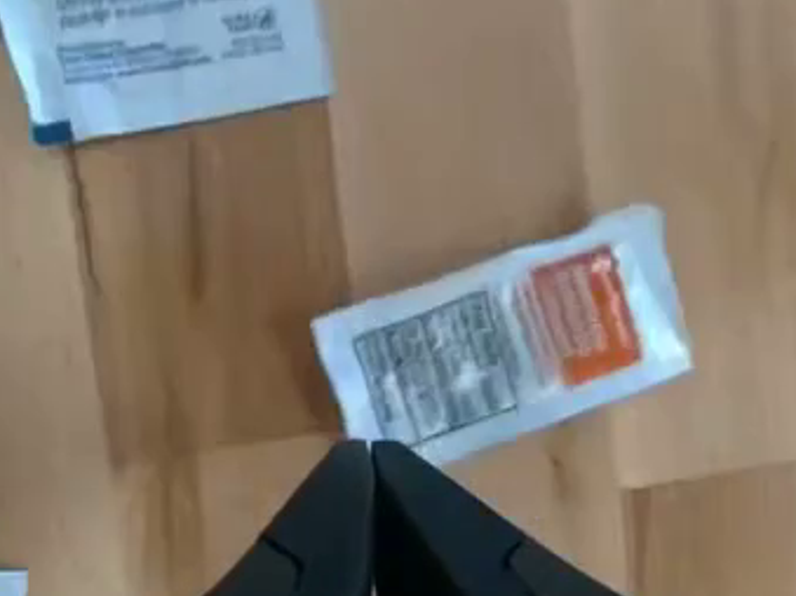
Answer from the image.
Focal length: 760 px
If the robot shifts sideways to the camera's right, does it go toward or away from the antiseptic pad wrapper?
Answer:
away from
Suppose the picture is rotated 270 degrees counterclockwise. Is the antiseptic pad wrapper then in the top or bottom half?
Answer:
top
